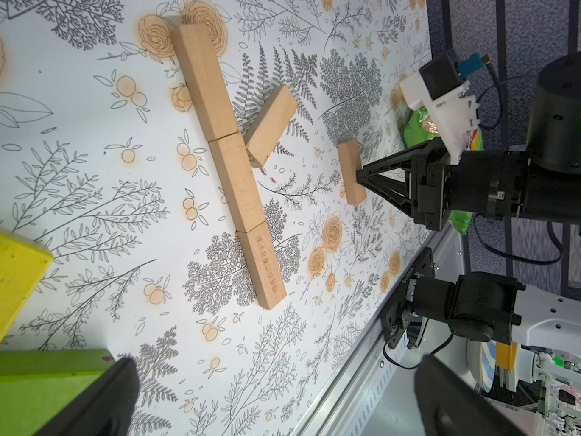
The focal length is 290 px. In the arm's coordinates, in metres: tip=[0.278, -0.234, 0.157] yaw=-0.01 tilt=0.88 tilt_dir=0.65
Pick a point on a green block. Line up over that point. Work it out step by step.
Green block: at (29, 383)
Going straight down, the gripper lands at: (133, 291)
Gap right in the picture ≈ -0.056 m
Gap up in the picture ≈ -0.026 m
Picture right, in the arm's axes = (cos(yaw), sin(yaw)) = (cos(-0.01), sin(-0.01)) = (1.000, -0.010)
Picture up, in the arm's axes = (-sin(yaw), cos(yaw)) = (0.010, 1.000)
Move = gap right * picture right + gap up * picture up = -0.056 * (1.000, -0.010) + (-0.026) * (0.010, 1.000) = (-0.056, -0.025) m
Target = tip + move = (0.278, -0.234) + (-0.056, -0.025) = (0.222, -0.259) m
Distance to move = sqrt((-0.056)^2 + (-0.025)^2) = 0.061 m
Lined up before the move (within 0.02 m)? 0.061 >= 0.02, so no
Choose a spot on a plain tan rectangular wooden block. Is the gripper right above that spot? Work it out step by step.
Plain tan rectangular wooden block: at (277, 111)
Going straight down, the gripper lands at: (133, 291)
Gap right in the picture ≈ 0.117 m
Gap up in the picture ≈ 0.136 m
Picture right, in the arm's axes = (cos(yaw), sin(yaw)) = (cos(-0.01), sin(-0.01)) = (1.000, -0.010)
Picture up, in the arm's axes = (-sin(yaw), cos(yaw)) = (0.010, 1.000)
Move = gap right * picture right + gap up * picture up = 0.117 * (1.000, -0.010) + 0.136 * (0.010, 1.000) = (0.118, 0.135) m
Target = tip + move = (0.278, -0.234) + (0.118, 0.135) = (0.396, -0.099) m
Distance to move = sqrt(0.118^2 + 0.135^2) = 0.179 m
Lined up (within 0.02 m)? 0.179 >= 0.02, so no
